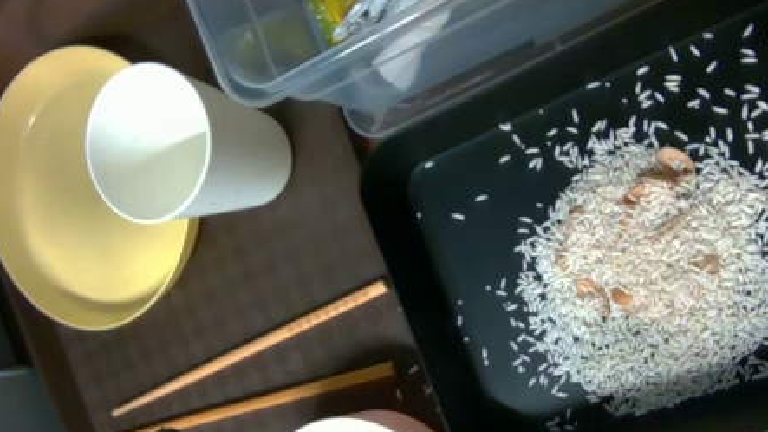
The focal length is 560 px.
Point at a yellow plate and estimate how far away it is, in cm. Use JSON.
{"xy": [94, 266], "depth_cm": 39.2}
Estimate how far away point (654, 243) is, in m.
0.278
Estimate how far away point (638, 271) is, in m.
0.282
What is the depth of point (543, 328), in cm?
30.2
